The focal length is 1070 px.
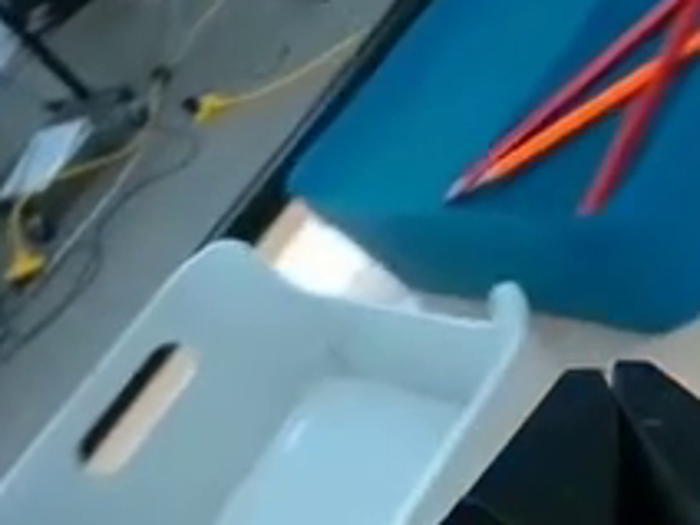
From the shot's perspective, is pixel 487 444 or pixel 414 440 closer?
pixel 487 444

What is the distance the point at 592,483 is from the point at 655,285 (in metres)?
0.28

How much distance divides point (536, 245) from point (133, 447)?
0.594 ft

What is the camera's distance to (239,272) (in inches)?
16.88

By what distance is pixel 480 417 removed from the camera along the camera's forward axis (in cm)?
27.2

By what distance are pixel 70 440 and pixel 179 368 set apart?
0.05m

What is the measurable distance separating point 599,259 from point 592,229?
15 mm

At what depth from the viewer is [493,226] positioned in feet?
1.15

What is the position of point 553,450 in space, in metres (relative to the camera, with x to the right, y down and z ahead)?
(0.016, 0.015, 0.083)

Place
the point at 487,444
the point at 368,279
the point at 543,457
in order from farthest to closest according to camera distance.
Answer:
1. the point at 368,279
2. the point at 487,444
3. the point at 543,457

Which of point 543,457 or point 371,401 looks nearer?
point 543,457

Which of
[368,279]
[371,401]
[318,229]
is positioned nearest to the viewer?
[371,401]

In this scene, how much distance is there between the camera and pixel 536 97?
1.688 ft

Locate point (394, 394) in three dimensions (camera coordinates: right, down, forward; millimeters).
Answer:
(19, 52, 422)

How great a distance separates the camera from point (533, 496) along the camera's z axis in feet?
0.24

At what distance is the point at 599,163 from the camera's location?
17.51 inches

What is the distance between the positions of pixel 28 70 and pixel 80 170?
1.07 m

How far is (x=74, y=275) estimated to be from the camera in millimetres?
3172

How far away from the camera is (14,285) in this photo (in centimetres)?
335.2

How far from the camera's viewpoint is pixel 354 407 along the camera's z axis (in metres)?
0.43

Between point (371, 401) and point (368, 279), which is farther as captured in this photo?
point (368, 279)

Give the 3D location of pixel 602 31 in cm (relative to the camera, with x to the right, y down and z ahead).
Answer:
(12.6, -11.5, 51.9)

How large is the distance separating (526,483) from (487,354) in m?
0.26
